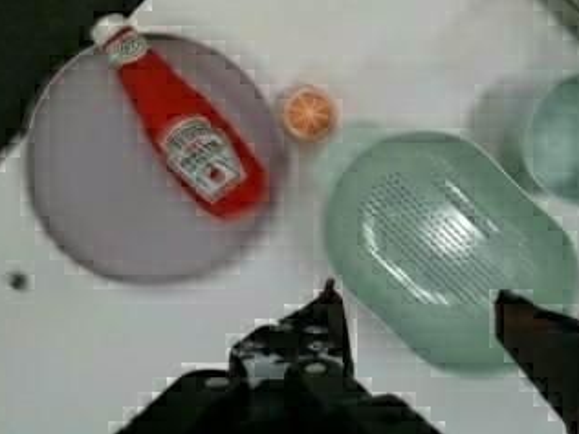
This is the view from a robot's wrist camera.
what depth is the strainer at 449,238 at Relative to the camera, the strainer at 449,238 sits at a depth of 0.541 m.
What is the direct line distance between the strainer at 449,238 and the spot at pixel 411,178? The distance from the strainer at 449,238 to the spot at pixel 411,178 is 0.069 m.
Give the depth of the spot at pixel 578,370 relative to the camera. The camera is separated from the spot at pixel 578,370 by 0.130 m.
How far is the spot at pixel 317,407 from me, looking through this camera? The camera is separated from the spot at pixel 317,407 by 0.095 m.
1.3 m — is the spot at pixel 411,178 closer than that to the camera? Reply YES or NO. YES
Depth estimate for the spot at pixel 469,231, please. In this image, the depth of the spot at pixel 469,231 is roughly 0.540 m.
